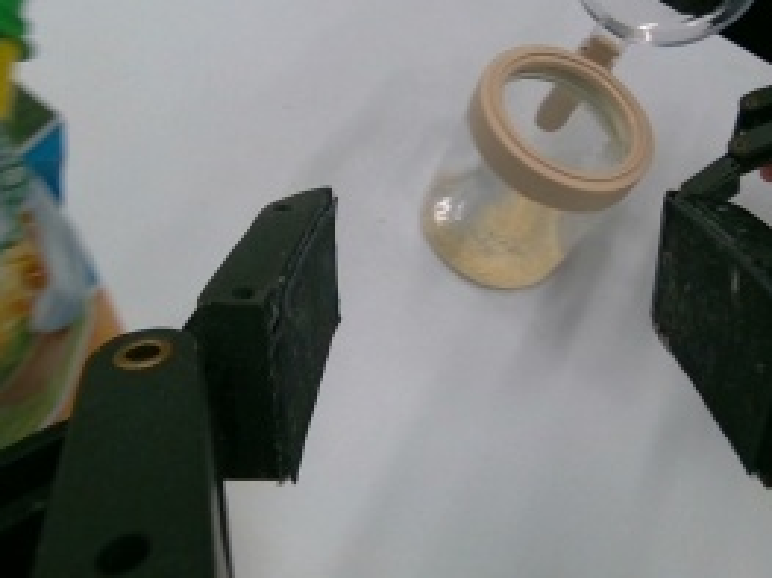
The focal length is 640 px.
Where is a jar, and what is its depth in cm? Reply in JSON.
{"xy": [523, 177], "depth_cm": 25.2}
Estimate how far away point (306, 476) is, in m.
0.251
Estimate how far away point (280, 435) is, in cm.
7.8
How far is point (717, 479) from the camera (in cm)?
30.3
